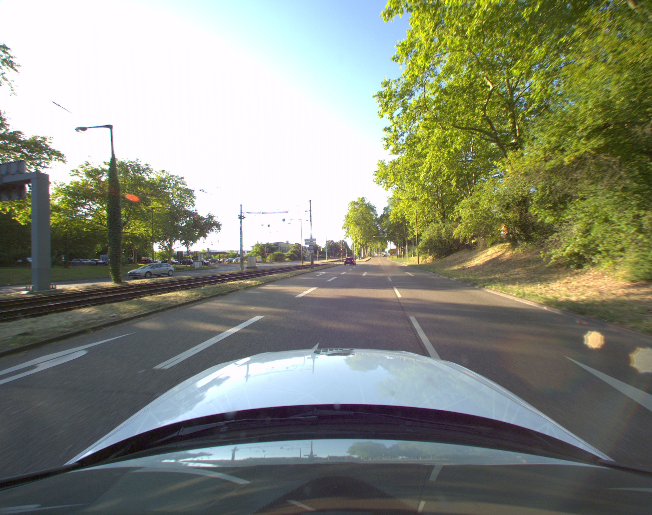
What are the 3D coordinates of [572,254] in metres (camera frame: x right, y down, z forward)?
(10.20, -0.07, 10.30)

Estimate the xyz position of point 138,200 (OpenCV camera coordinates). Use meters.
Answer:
(-24.68, -7.03, 31.33)

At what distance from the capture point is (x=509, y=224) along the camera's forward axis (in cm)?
1667

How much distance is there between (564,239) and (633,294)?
4.13 m

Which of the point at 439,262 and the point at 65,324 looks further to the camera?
the point at 439,262

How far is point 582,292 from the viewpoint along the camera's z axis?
7.67 m

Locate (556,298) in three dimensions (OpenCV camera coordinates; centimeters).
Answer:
(649, 121, 702)

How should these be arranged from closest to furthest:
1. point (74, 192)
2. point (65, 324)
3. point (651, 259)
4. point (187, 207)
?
point (65, 324) → point (651, 259) → point (74, 192) → point (187, 207)

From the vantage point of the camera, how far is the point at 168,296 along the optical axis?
28.3 feet

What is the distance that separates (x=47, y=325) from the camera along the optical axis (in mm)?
4916

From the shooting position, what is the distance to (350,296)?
922 cm

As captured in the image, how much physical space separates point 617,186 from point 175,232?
5131 centimetres

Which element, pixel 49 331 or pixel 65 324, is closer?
pixel 49 331

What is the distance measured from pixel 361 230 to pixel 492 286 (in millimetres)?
63264

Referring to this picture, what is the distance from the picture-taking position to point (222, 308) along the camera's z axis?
7308 millimetres

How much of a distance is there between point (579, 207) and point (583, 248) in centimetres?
160

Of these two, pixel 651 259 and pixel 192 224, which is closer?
pixel 651 259

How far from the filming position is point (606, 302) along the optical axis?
20.4 ft

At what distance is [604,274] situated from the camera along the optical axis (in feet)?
28.3

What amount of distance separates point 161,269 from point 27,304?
57.4ft

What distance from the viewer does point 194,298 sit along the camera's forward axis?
28.3 feet

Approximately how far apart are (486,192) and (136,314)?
20.3m

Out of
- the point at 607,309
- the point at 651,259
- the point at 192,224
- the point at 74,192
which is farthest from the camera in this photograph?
the point at 192,224
